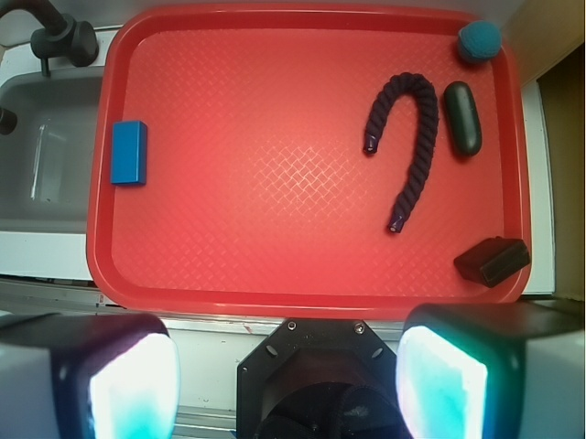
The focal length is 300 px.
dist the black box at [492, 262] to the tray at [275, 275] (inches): 7
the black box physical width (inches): 2
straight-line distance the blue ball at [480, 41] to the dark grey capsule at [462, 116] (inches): 3
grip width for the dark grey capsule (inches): 1
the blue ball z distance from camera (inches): 11
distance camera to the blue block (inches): 11
